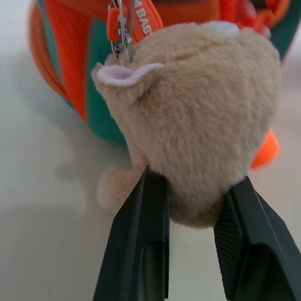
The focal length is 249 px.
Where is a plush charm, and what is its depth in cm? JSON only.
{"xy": [197, 120], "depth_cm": 6.9}
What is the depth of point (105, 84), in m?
0.074
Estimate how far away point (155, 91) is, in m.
0.072
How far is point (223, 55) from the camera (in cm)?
7.2
